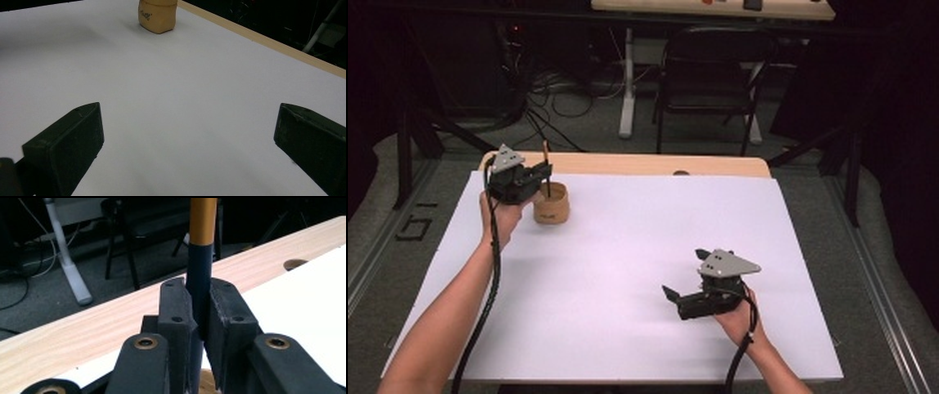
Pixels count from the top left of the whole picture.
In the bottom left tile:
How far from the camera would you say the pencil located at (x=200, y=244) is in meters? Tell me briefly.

Approximately 0.093m.

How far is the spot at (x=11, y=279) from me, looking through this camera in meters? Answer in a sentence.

It's about 1.581m away.

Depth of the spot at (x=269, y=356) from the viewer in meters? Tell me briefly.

Maybe 0.067m.

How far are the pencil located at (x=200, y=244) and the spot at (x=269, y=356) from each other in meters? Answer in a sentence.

That's roughly 0.044m.

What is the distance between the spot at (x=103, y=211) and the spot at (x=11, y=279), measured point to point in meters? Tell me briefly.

roughly 0.775m

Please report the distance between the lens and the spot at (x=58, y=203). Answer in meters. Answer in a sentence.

It's about 1.401m away.

